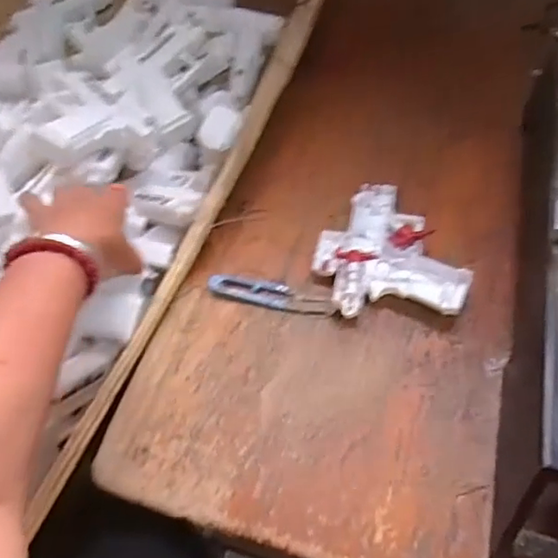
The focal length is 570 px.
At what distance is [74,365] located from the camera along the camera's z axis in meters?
0.498

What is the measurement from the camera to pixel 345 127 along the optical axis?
24.86 inches

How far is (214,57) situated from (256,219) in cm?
24.6

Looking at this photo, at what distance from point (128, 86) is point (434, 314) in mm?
410

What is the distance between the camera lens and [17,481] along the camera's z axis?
11.73 inches

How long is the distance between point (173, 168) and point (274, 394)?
29.4 cm

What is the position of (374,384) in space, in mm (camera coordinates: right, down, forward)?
(75, 83, 450)

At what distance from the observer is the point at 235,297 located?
49.5cm

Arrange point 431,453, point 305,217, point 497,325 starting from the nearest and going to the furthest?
point 431,453
point 497,325
point 305,217

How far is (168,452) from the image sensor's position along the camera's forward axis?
0.420 metres

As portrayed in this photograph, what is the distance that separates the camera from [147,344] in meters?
0.473

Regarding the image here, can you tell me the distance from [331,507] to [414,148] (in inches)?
15.14

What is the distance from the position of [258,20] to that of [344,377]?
17.19 inches

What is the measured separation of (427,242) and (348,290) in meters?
0.116

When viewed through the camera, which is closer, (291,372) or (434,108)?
(291,372)

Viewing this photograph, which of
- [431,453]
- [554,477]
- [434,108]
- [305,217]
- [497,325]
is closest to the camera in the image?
[554,477]

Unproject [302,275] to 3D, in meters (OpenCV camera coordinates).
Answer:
(0.021, -0.003, 0.506)

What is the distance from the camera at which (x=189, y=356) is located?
0.465m

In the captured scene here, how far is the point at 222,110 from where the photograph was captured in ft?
1.839

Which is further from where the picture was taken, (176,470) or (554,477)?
(176,470)

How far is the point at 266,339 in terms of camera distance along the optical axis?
18.69 inches

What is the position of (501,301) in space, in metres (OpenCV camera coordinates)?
(0.191, 0.019, 0.489)
